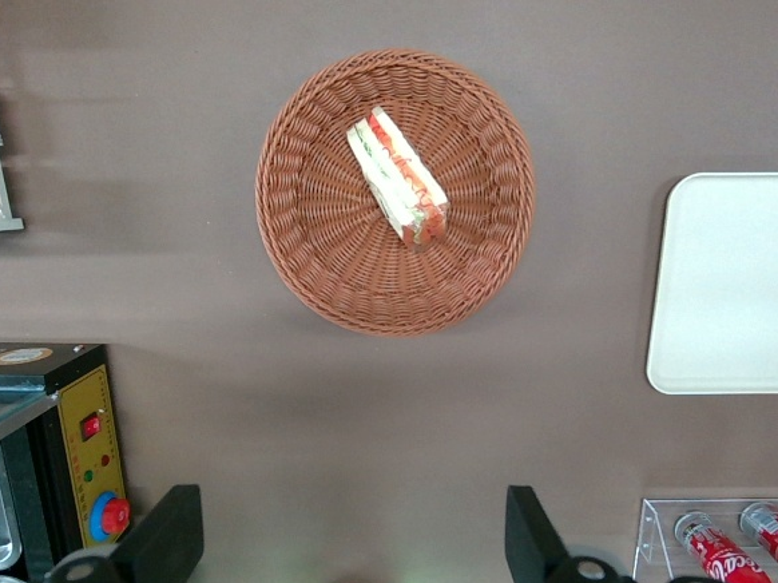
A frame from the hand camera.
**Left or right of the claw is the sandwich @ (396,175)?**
right

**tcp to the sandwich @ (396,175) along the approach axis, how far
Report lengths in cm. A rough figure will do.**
around 36 cm

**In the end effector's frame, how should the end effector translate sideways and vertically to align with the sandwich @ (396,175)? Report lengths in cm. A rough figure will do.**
1 cm to the right, then 14 cm up

